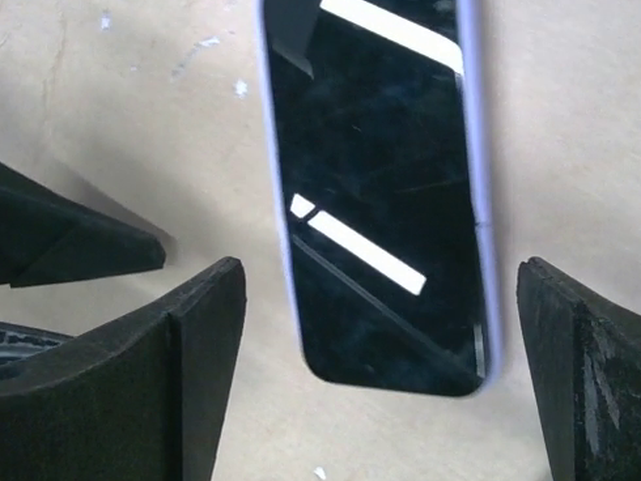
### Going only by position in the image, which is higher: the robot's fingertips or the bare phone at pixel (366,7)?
the bare phone at pixel (366,7)

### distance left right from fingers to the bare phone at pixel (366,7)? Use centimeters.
left by 0.5 centimetres

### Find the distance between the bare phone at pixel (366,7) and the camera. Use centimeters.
about 17.7 centimetres

